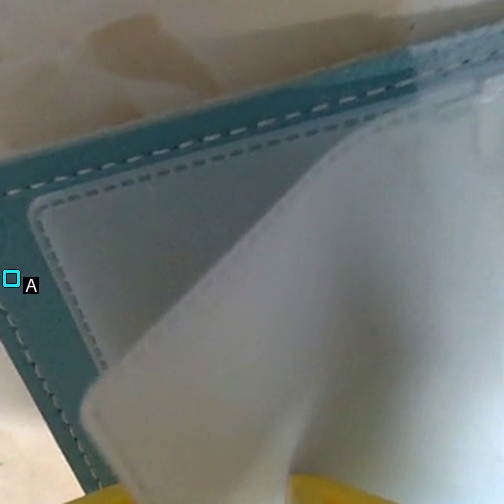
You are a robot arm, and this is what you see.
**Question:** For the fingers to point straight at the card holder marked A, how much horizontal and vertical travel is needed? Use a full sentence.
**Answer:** The in-plane displacement between the gripper axis and the card holder marked A amounts to 32 millimetres left and 34 millimetres up.

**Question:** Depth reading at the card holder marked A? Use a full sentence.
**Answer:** The camera sees the card holder marked A at a depth of 87 millimetres.

